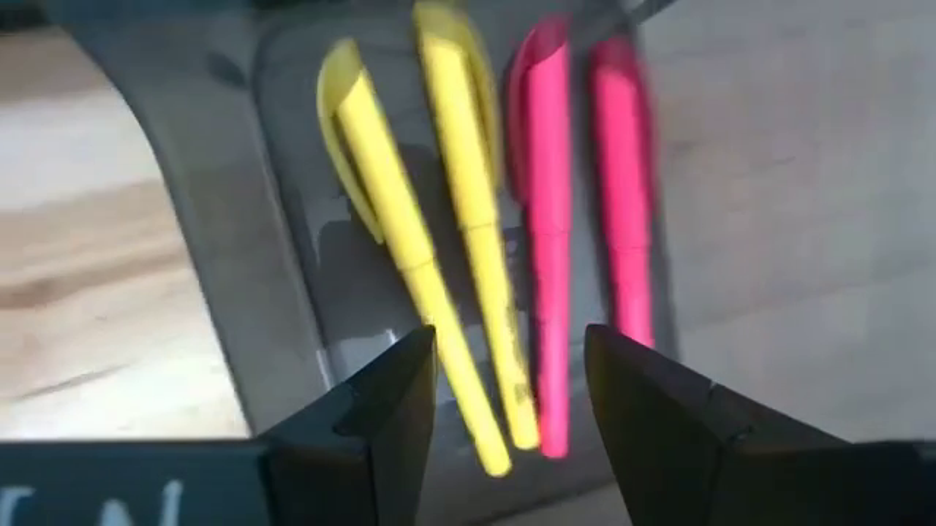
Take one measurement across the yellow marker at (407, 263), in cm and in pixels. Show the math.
Physical size ≈ 13.3 cm
Endpoints: (326, 57), (491, 476)
Size in the image = √((491 − 326)² + (476 − 57)²) = 450 px
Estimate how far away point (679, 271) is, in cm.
15.1
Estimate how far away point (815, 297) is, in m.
0.161
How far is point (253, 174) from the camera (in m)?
0.134
